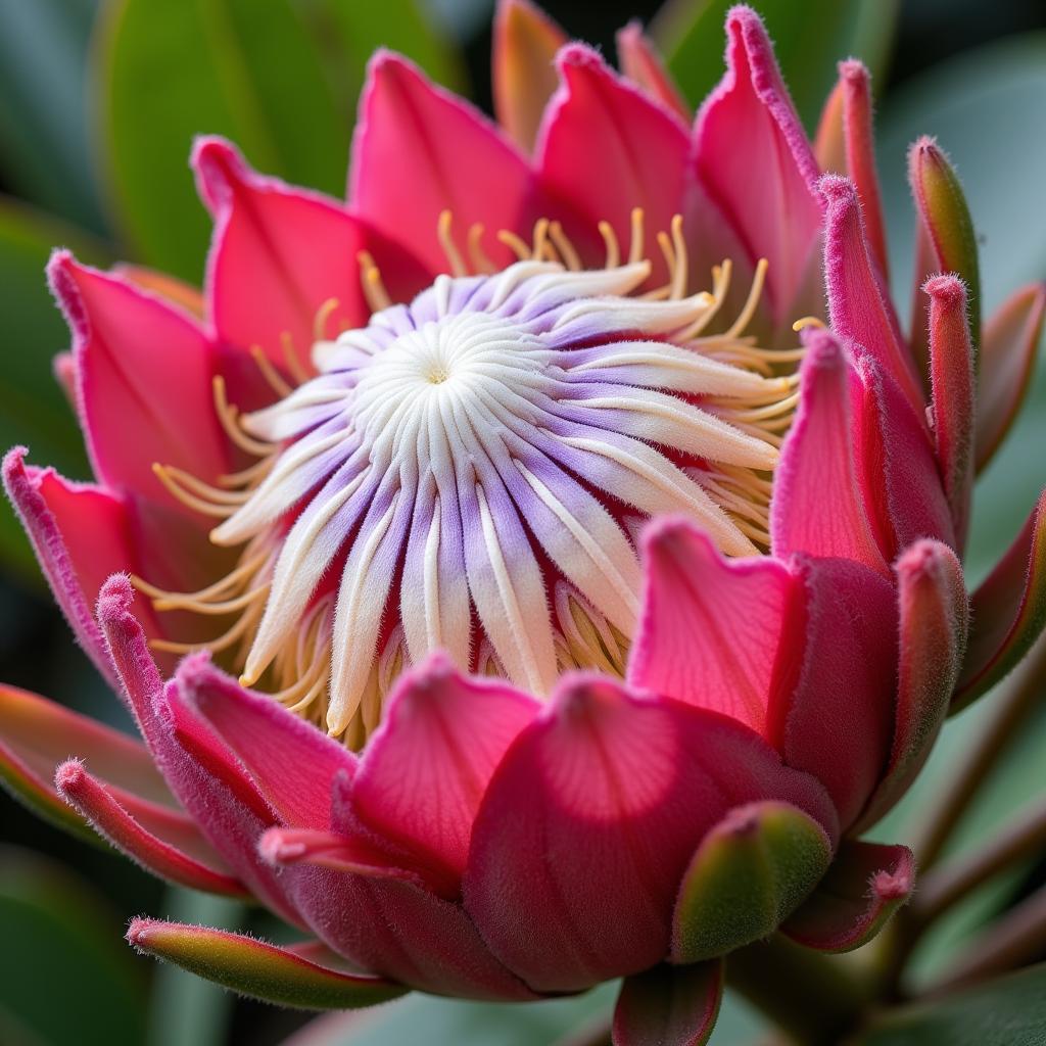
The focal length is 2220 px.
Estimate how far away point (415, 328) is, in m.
0.32
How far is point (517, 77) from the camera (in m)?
0.36
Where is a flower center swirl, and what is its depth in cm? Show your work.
Location: (488, 476)
Endpoints: (159, 644), (750, 340)
Span in pixels = sqrt((750 - 159)^2 + (644 - 340)^2) = 665 px
True span: about 9.0 cm
Depth = focal length * true span / span in pixels = 2220 * 9.0 / 665 = 30.0 cm
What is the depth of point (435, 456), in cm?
29.8
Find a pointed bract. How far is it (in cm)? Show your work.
Location: (609, 826)
Endpoints: (489, 943), (722, 716)
Span in pixels = sqrt((722 - 489)^2 + (943 - 716)^2) = 325 px
True span: about 3.8 cm
Depth = focal length * true span / span in pixels = 2220 * 3.8 / 325 = 26.0 cm
